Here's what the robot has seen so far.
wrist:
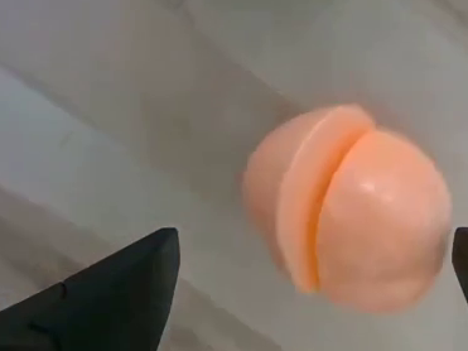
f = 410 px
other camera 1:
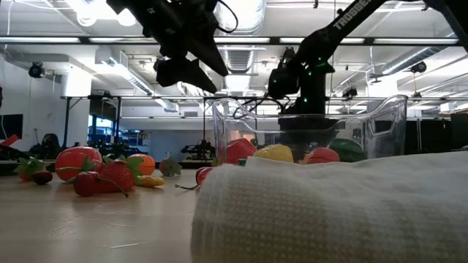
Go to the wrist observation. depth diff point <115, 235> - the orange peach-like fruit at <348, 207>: 2 inches
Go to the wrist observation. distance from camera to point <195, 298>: 6 inches
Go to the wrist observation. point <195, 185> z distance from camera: 5 inches
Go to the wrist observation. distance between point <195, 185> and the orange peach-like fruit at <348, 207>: 2 inches
